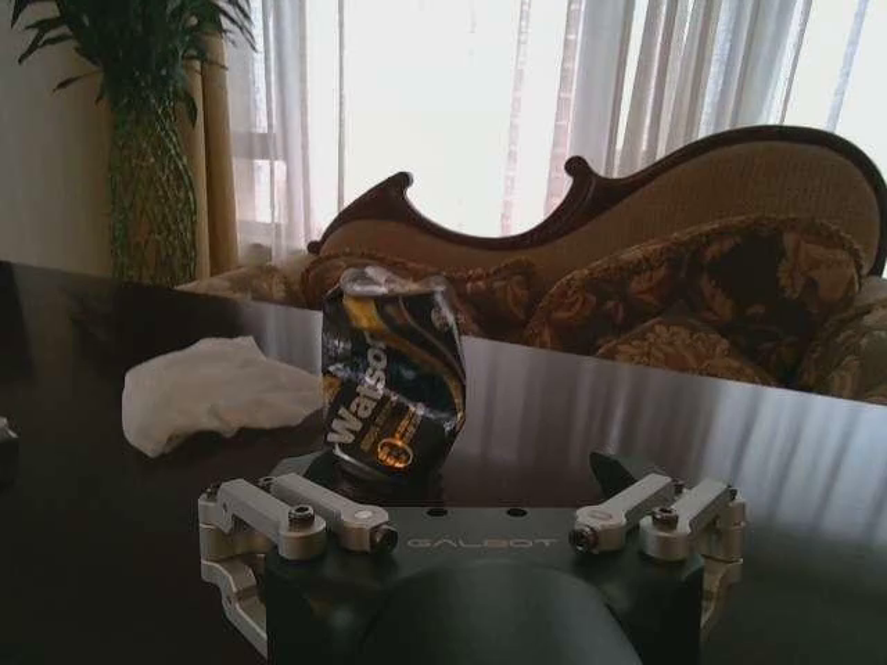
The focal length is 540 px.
[INFO] the white tissue longest dimension: 102 millimetres.
